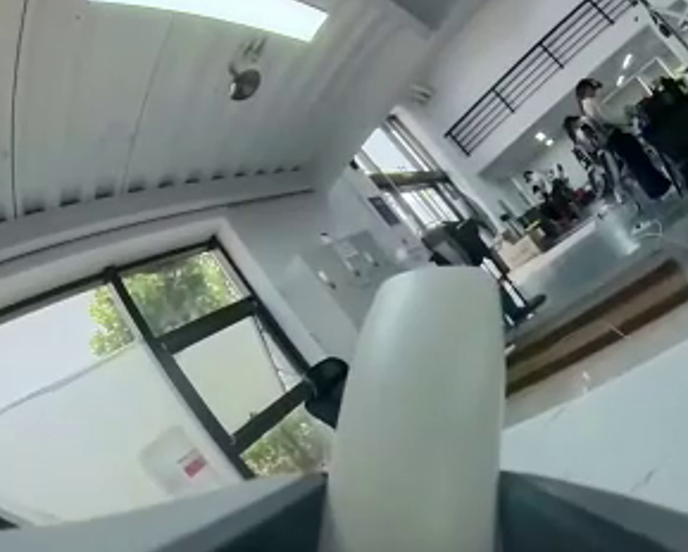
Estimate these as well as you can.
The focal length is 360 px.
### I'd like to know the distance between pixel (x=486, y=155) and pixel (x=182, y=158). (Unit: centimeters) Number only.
459.4

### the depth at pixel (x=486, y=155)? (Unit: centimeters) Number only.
539.1

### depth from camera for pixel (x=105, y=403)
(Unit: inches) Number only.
80.4

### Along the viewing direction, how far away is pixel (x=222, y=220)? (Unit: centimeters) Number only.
300.2

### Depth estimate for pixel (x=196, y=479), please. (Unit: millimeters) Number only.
1562

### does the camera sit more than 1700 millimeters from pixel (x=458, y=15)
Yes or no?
Yes

